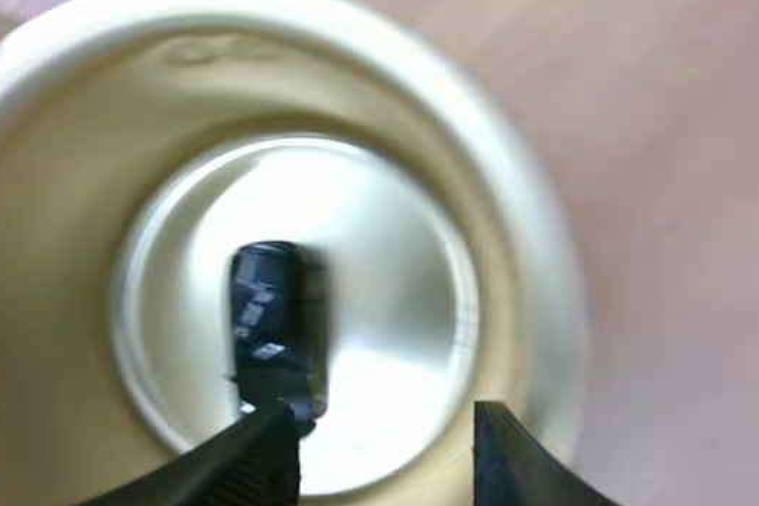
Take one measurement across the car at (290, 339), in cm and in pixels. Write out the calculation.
Real span ~ 3.2 cm
Opposite edges: (233, 339), (328, 339)
Span in pixels = 328 - 233 = 95 px
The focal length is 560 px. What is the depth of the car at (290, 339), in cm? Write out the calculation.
Depth = focal length * real span / span in pixels = 560 * 3.2 / 95 = 18.9 cm
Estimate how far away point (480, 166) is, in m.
0.130
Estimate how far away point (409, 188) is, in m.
0.190
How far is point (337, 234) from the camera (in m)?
0.194
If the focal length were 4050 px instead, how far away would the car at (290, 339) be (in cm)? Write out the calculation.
Depth = focal length * real span / span in pixels = 4050 * 3.2 / 95 = 136.4 cm
